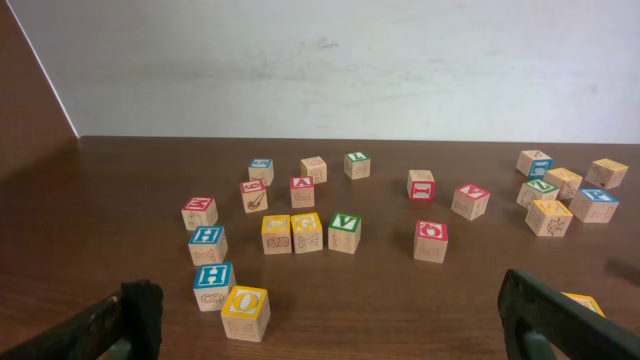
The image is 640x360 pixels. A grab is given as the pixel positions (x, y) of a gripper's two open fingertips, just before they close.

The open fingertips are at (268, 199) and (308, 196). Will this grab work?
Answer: No

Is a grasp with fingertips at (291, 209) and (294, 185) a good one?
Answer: Yes

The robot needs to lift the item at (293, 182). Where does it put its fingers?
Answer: [[274, 197], [328, 191]]

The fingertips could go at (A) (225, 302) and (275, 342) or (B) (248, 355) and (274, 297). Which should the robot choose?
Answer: B

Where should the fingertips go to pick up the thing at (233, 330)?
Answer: [[214, 357], [284, 298]]

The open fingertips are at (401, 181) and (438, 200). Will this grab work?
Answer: Yes

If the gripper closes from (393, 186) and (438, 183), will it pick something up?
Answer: Yes

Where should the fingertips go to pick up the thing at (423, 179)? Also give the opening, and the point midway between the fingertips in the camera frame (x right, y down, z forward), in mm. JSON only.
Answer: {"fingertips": [[400, 189], [438, 191]], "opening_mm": 53, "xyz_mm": [141, 13, 459]}

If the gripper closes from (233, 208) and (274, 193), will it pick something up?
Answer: Yes

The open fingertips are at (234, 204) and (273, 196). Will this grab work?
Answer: Yes

